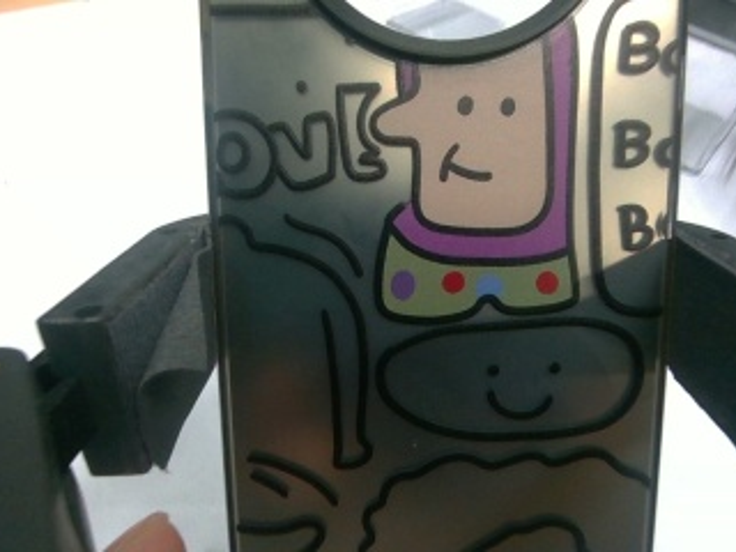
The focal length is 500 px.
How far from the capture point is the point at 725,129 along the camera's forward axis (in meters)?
0.277

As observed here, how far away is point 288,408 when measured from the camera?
0.272 feet

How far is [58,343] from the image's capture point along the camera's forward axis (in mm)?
66

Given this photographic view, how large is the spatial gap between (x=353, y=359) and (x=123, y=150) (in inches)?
8.48

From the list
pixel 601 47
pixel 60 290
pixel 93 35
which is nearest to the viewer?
pixel 601 47

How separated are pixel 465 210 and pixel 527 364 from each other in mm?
28

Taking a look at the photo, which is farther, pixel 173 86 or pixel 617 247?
pixel 173 86

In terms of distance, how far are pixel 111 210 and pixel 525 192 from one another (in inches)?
7.76

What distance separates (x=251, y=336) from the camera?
82 millimetres

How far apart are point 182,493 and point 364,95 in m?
0.127

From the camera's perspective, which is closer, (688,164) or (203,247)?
(203,247)

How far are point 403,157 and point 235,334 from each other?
39 millimetres

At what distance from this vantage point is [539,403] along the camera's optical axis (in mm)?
83

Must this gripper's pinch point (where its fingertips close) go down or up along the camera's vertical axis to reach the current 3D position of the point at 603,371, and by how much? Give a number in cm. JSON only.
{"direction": "down", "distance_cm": 2.1}

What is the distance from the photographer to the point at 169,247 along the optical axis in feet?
0.264

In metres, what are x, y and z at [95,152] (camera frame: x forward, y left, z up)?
(0.246, 0.127, 0.058)

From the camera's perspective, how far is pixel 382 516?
0.086 metres

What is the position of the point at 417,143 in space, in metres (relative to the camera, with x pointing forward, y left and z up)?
(0.076, -0.008, 0.020)

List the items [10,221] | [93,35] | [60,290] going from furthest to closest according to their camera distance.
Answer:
[93,35] → [10,221] → [60,290]

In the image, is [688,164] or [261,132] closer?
[261,132]

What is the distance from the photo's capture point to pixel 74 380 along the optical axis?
0.068 meters

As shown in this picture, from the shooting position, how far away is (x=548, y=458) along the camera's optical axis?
0.276 feet

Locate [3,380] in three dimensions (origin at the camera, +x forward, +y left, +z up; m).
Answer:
(0.066, 0.045, -0.013)

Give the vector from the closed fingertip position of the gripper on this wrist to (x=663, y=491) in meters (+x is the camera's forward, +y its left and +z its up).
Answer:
(0.051, -0.085, -0.077)

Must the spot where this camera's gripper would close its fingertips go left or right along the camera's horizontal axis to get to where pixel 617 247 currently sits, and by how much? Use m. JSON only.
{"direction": "right", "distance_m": 0.027}

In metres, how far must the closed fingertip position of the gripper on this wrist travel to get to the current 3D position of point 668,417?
0.133
